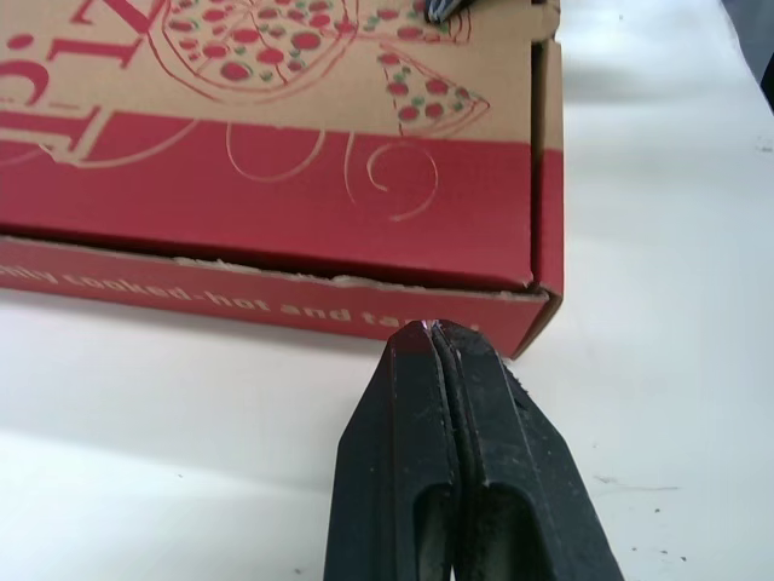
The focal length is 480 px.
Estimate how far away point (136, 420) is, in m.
0.136
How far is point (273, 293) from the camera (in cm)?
12.5
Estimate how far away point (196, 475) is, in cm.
12.9
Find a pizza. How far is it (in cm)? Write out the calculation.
Pixel: (240, 51)
Edge pixels: (154, 51), (342, 51)
Span in pixels = 342 − 154 = 188 px
Actual span ≈ 6.5 cm
Depth = focal length × actual span ÷ span in pixels = 480 × 6.5 ÷ 188 = 16.6 cm
